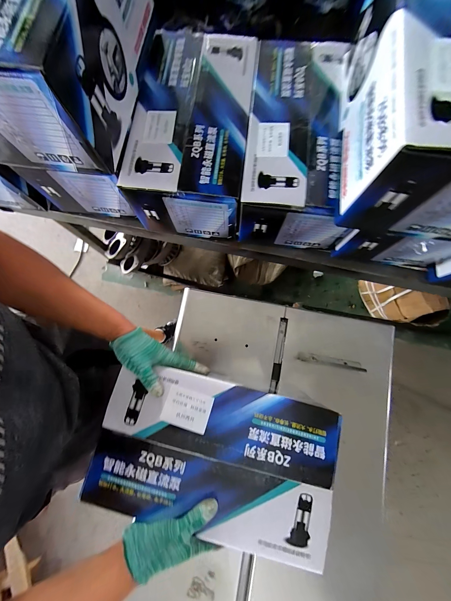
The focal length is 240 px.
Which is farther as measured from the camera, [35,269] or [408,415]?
[408,415]

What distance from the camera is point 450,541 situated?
1.125 metres

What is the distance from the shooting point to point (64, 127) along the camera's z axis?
347 millimetres

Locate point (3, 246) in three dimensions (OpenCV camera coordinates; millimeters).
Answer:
(-303, -74, 328)

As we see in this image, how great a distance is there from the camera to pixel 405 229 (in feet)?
1.320

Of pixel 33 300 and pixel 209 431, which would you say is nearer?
pixel 33 300

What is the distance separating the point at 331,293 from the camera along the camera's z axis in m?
1.361

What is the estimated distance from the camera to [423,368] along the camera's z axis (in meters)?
1.245

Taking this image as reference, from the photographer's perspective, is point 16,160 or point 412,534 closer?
point 16,160

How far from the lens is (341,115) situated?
0.456m

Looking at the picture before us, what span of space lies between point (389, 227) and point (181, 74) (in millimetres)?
522

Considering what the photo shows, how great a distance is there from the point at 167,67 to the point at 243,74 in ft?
0.561

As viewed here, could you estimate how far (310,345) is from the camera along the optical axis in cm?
59.9

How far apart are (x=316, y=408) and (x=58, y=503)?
1.551 meters

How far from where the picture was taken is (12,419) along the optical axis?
0.242 meters

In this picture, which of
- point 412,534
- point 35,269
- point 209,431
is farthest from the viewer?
point 412,534

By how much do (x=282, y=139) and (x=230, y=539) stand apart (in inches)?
27.57

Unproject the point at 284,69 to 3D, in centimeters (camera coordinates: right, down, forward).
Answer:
(12.5, -49.1, 50.9)

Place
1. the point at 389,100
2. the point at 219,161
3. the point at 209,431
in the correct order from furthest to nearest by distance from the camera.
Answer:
the point at 219,161 > the point at 209,431 > the point at 389,100

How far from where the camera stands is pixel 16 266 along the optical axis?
13.05 inches

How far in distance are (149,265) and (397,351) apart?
1444 millimetres

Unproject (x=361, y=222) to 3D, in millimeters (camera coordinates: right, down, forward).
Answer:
(233, -133, 410)

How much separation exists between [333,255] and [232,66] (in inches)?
18.73
